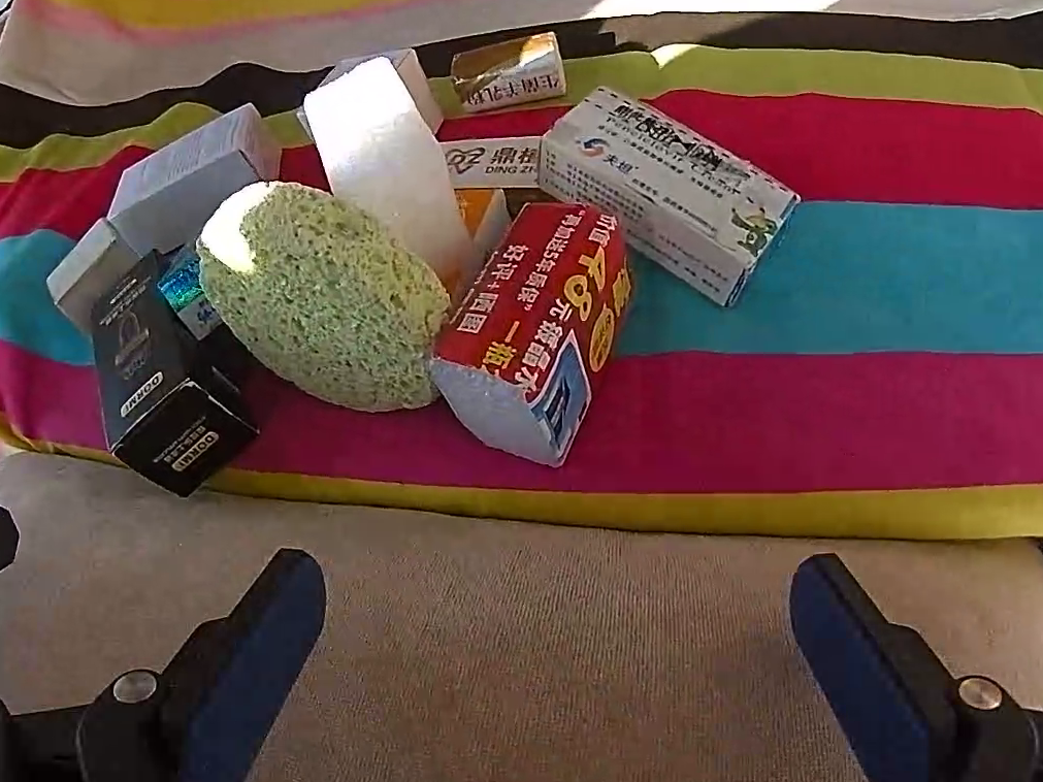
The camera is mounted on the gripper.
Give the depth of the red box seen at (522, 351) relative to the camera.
138mm.

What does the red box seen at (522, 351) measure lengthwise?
66mm.

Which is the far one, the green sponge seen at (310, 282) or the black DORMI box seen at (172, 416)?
The black DORMI box.

